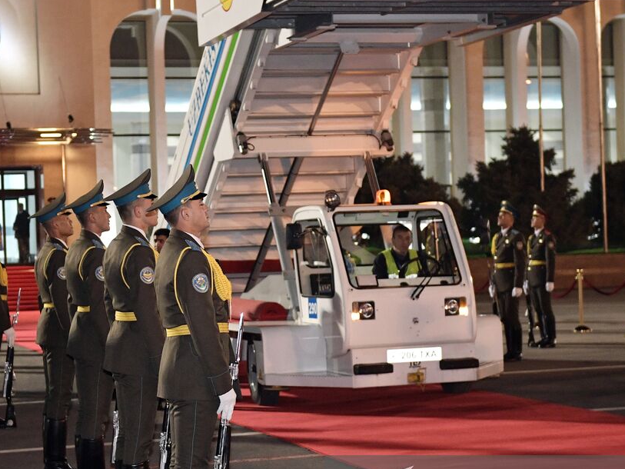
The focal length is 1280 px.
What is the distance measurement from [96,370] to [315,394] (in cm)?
552

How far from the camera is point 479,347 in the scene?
12719mm

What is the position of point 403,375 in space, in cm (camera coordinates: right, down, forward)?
(87, 134, 1220)

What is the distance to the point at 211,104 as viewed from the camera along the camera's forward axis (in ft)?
46.0

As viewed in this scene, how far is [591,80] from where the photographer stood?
41258 millimetres

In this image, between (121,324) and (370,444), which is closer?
(121,324)

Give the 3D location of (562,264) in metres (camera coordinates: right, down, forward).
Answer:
(6.30, 0.75, 32.54)

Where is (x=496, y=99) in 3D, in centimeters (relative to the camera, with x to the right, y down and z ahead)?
(611, -449, 4283)

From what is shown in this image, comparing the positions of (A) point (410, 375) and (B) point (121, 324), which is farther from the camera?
(A) point (410, 375)

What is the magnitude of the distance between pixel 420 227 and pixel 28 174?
84.9ft

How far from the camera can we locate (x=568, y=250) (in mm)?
37375

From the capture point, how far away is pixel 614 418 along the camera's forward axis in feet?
37.3

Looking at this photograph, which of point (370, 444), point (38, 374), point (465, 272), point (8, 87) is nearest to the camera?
point (370, 444)

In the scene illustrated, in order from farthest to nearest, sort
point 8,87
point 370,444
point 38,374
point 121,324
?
point 8,87, point 38,374, point 370,444, point 121,324

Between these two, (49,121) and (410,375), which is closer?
(410,375)

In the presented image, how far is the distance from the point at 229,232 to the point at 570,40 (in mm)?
28896

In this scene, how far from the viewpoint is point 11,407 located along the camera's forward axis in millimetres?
12623

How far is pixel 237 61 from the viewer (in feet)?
43.2

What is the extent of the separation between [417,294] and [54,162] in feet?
85.4

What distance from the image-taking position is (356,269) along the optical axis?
12.5 metres

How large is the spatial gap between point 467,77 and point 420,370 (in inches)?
1167

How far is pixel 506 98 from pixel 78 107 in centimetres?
1450

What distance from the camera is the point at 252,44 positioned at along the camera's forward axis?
13029mm
